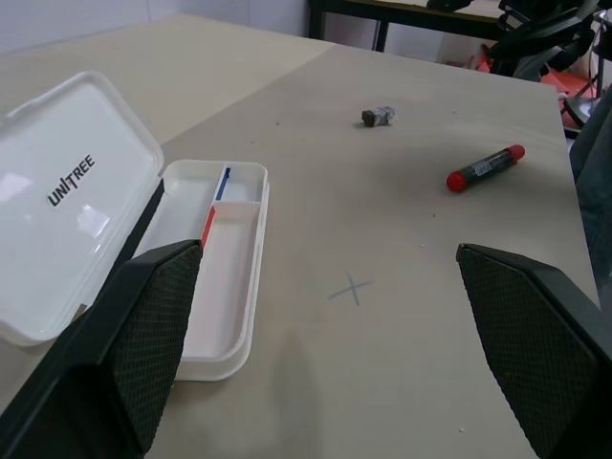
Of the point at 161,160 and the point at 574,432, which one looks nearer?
the point at 574,432

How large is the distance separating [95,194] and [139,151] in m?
0.06

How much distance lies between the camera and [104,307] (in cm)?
6.4

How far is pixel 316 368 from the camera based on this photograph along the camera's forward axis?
0.18 meters

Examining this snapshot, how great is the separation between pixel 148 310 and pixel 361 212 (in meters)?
0.23

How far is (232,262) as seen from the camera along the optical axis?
0.24 metres

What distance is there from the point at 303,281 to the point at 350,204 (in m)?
0.09

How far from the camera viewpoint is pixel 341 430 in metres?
0.16

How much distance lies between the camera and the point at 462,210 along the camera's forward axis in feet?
0.98

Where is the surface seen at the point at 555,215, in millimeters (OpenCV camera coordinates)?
(208, -13, 310)

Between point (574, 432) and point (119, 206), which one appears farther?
point (119, 206)

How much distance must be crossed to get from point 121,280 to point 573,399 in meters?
0.08

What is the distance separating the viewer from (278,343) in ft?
0.63

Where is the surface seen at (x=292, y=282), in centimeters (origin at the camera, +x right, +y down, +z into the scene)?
(-0.8, 3.1, 22.5)

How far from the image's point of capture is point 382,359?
0.19 meters

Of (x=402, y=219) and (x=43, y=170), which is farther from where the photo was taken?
(x=402, y=219)

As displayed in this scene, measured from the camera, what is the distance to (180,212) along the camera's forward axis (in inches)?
10.56

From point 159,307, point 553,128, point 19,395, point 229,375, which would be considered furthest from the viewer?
point 553,128

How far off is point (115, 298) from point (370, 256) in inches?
7.71

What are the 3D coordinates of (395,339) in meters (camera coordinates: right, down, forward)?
(0.048, 0.058, 0.199)

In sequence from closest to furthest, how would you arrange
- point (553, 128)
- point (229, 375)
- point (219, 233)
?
point (229, 375) < point (219, 233) < point (553, 128)

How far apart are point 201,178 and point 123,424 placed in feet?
0.82

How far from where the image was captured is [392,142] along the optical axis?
394 millimetres
